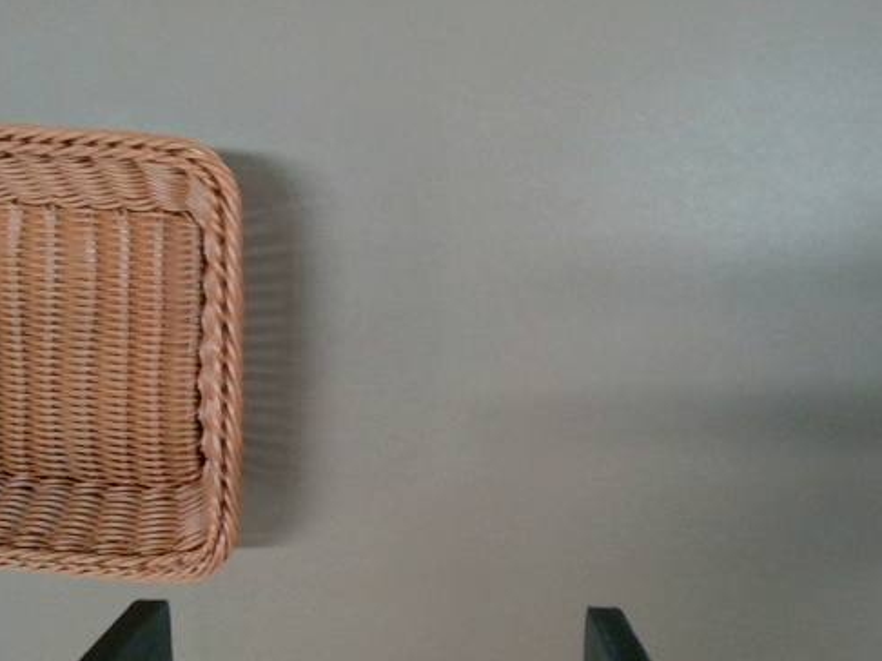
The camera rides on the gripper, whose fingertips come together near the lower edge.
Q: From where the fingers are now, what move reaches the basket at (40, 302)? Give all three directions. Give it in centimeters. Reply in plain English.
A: 22.5 cm left, 8.5 cm up and 27.2 cm forward to reach the basket.
